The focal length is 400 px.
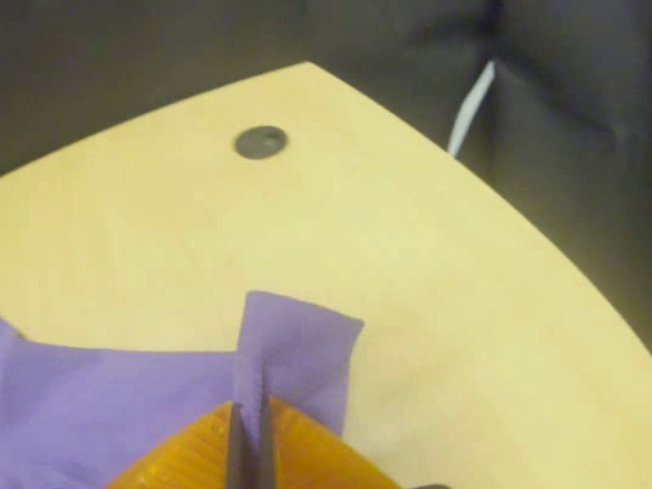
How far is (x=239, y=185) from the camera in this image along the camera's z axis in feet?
1.080

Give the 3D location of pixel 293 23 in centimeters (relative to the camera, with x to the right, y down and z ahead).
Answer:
(-2.3, -30.8, 42.5)

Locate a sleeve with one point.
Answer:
(296,347)

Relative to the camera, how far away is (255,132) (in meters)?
0.379

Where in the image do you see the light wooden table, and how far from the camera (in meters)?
(145, 232), 0.293 meters

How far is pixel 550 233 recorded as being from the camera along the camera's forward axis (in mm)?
583

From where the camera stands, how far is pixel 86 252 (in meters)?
0.276

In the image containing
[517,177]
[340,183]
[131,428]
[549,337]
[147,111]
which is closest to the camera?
[131,428]

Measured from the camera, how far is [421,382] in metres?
0.221

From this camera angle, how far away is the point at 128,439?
0.185 metres

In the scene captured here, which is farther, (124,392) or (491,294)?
(491,294)

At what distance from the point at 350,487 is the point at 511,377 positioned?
183 millimetres

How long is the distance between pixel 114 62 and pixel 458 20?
1.532ft

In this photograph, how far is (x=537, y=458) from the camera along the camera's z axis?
0.187m

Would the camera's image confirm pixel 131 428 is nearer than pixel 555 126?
Yes

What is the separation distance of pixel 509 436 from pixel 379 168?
258 millimetres

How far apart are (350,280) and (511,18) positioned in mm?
506

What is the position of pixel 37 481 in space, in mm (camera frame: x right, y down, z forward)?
(-165, 168, 153)

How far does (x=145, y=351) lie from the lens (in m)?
0.222
